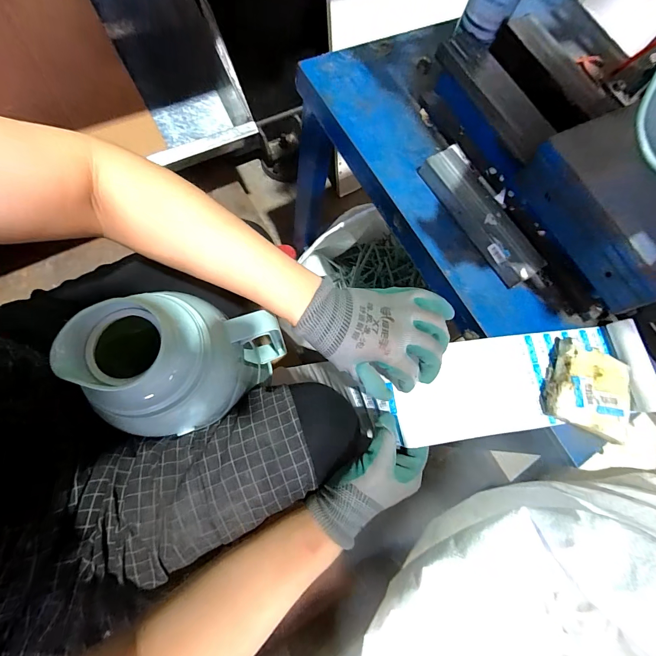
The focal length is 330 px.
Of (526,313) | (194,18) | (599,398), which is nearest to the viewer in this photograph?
(599,398)

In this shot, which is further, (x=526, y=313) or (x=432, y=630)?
(x=526, y=313)

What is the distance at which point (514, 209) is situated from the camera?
0.458 m

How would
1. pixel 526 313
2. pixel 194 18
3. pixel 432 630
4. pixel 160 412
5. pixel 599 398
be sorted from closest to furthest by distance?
pixel 160 412 < pixel 432 630 < pixel 599 398 < pixel 526 313 < pixel 194 18

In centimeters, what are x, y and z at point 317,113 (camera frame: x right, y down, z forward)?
(-1.6, -32.5, 50.8)

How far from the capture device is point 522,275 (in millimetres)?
412

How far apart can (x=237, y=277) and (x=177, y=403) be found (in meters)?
0.122

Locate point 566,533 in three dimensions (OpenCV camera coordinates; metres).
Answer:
(0.176, 0.151, 0.247)

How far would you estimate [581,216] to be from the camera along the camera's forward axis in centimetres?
37.4

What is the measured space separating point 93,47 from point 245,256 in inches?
37.24

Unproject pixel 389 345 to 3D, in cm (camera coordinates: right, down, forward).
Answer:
(5.7, 1.6, 30.9)

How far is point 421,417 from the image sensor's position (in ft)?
1.248

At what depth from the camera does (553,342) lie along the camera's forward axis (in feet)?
1.390

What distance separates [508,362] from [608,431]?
0.121 metres

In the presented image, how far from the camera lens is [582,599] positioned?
0.306 meters

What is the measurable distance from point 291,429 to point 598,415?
340mm

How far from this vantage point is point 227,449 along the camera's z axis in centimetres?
36.2

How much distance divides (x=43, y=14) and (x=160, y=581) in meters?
1.155

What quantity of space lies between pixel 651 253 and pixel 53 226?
1.774 feet

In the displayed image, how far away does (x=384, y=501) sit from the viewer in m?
0.345

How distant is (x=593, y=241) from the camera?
373 mm

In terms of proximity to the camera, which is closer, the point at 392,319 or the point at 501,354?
the point at 392,319
